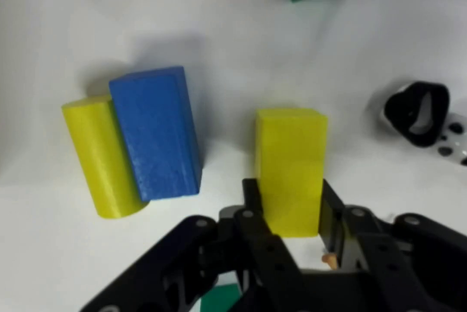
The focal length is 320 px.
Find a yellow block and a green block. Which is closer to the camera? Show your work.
Yellow block: at (90, 118), depth ≈ 14.1 cm
Green block: at (219, 299), depth ≈ 20.7 cm
Compare the depths: 14.1 < 20.7
Closer: yellow block
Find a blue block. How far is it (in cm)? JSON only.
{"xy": [148, 92], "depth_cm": 13.5}
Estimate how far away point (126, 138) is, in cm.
14.4
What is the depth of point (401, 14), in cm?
15.1
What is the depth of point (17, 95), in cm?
16.7
